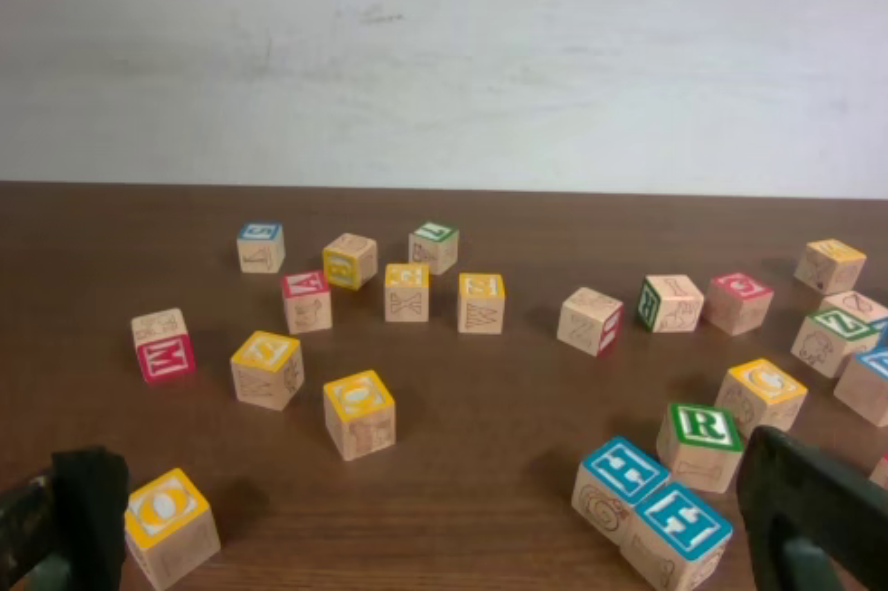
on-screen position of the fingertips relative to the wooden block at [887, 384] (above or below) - below
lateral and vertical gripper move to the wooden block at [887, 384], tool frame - 0.269 meters to the right / 0.133 meters down
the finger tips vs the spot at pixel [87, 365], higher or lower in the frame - lower
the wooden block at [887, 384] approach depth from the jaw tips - 0.197 meters
